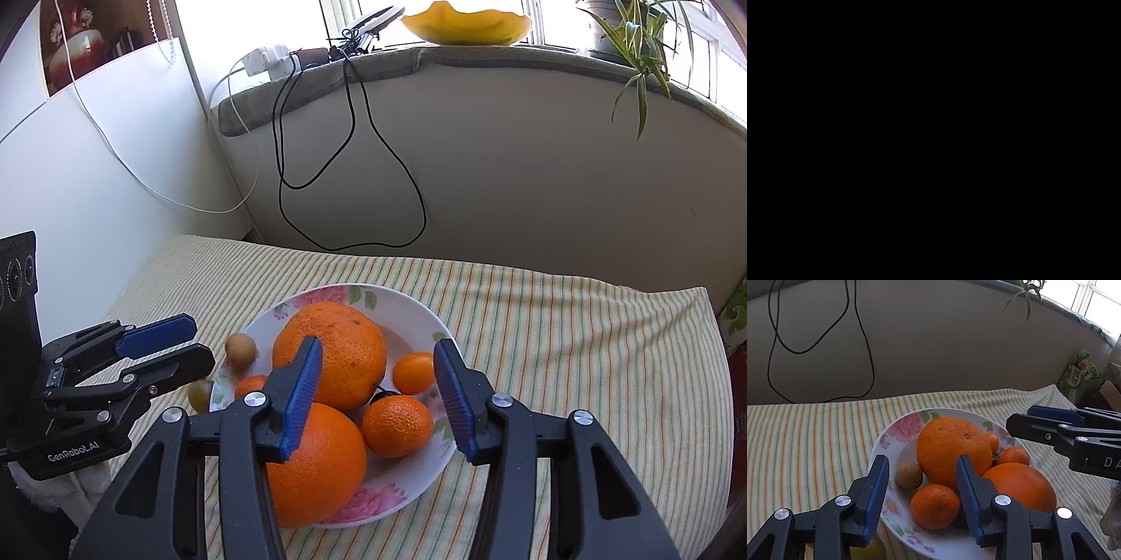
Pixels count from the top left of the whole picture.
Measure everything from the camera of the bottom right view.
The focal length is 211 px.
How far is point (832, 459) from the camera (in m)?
0.206
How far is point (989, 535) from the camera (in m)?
0.061
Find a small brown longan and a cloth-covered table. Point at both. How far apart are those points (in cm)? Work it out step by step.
Small brown longan: at (909, 475), depth ≈ 17.9 cm
Cloth-covered table: at (755, 453), depth ≈ 18.0 cm
Gap in the image plane ≈ 17.9 cm
Depth gap = 18.0 - 17.9 = 0.1 cm
Total distance = √(gap in the image plane² + depth gap²) = √(17.9² + 0.1²) = 17.9 cm
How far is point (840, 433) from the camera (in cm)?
23.4
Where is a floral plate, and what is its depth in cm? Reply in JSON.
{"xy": [951, 552], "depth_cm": 13.1}
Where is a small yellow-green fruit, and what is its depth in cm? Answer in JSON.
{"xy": [869, 552], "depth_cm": 12.3}
